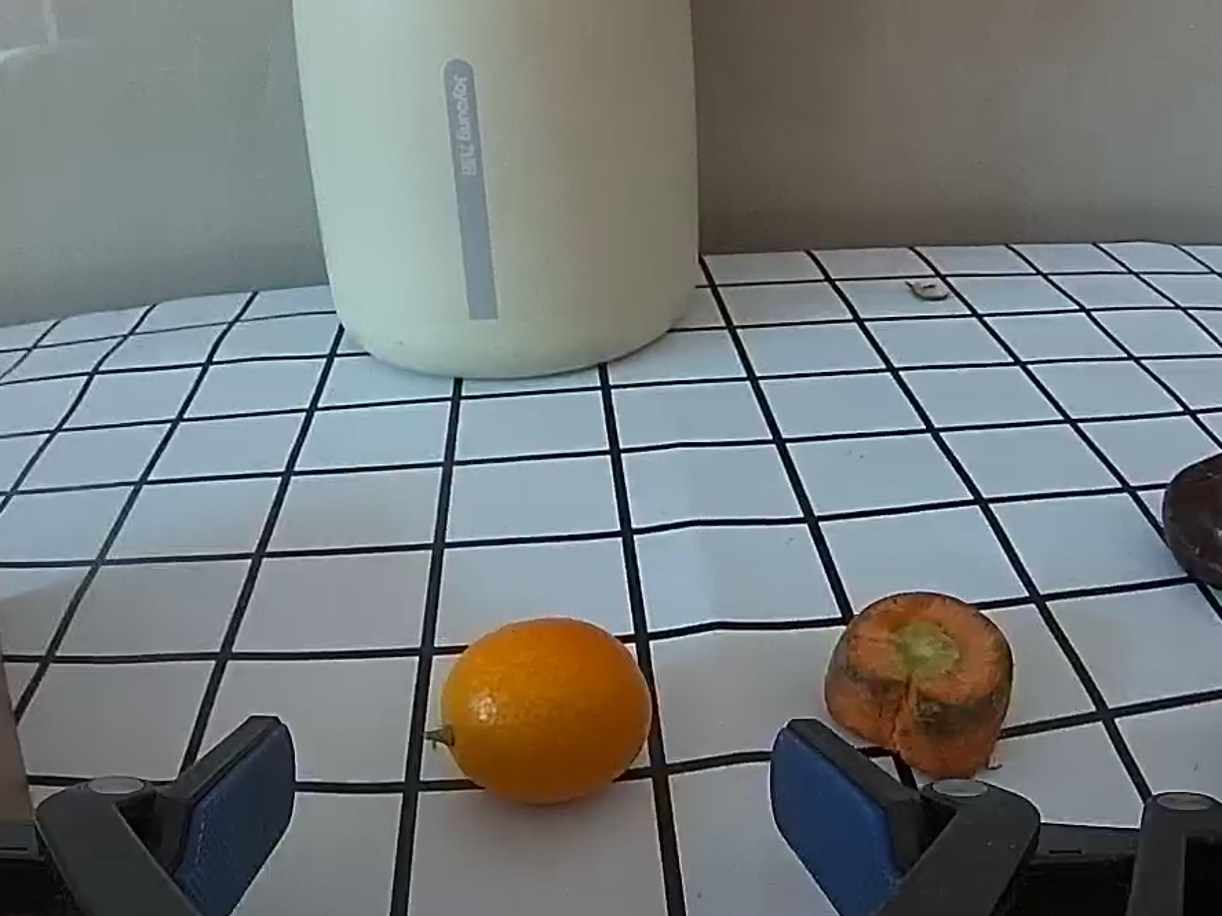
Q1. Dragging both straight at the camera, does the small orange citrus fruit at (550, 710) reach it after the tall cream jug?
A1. No.

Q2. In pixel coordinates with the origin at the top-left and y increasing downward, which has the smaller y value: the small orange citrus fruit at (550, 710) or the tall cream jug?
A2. The tall cream jug.

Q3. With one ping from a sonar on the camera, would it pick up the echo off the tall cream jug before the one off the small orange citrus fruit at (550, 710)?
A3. No.

